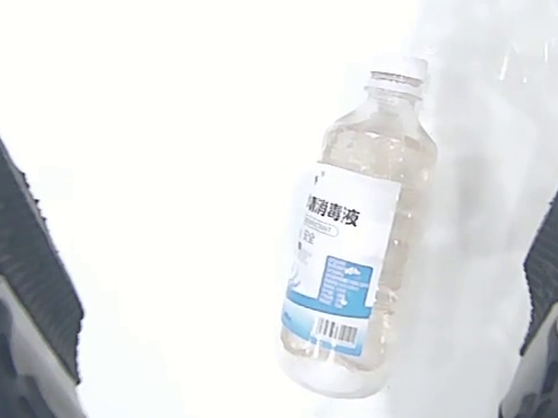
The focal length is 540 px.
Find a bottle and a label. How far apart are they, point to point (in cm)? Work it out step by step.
Bottle: at (377, 159), depth ≈ 27.2 cm
Label: at (341, 243), depth ≈ 26.8 cm
Offset across the image ≈ 4.5 cm
Depth offset = 27.2 − 26.8 = 0.4 cm
Total distance = √(offset across the image² + depth offset²) = √(4.5² + 0.4²) = 4.5 cm
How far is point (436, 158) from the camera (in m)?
0.33
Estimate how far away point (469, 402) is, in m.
0.33
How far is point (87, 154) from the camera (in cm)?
35.2
